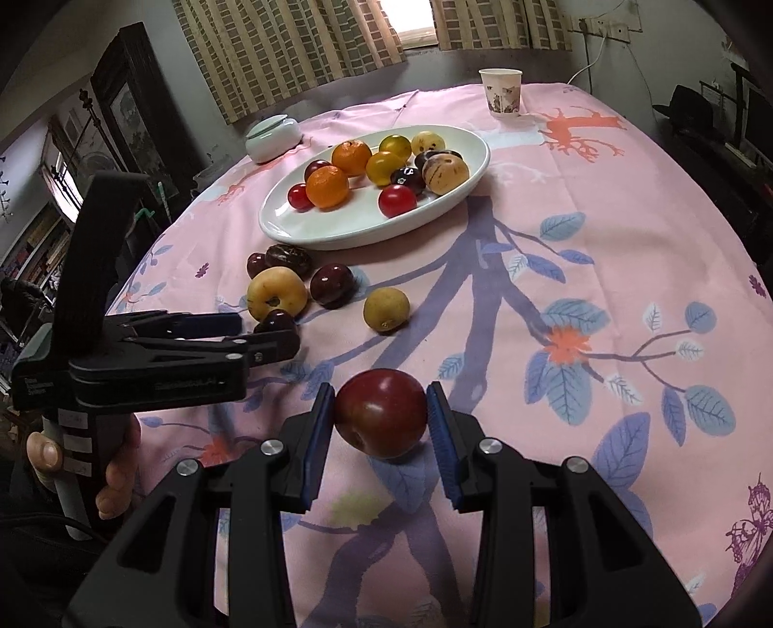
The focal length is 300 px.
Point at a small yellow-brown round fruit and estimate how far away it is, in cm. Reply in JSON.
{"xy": [387, 308], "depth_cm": 17.7}
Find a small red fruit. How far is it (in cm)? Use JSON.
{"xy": [395, 199], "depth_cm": 23.6}
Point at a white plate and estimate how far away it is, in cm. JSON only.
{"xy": [323, 225], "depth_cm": 28.8}
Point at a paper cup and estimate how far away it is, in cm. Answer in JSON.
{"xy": [500, 81], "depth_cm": 33.0}
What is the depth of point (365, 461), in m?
0.137
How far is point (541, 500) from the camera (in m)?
0.061
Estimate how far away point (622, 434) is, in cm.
9.8
